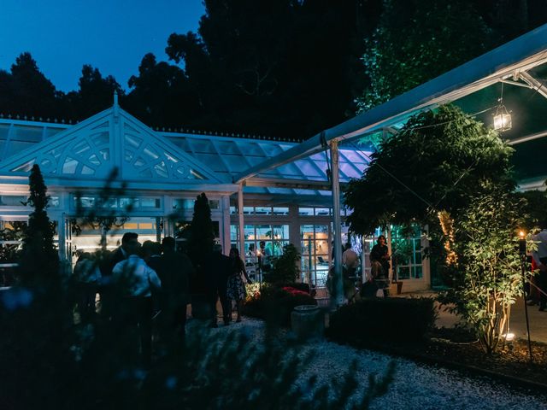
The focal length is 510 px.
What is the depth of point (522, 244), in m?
5.89
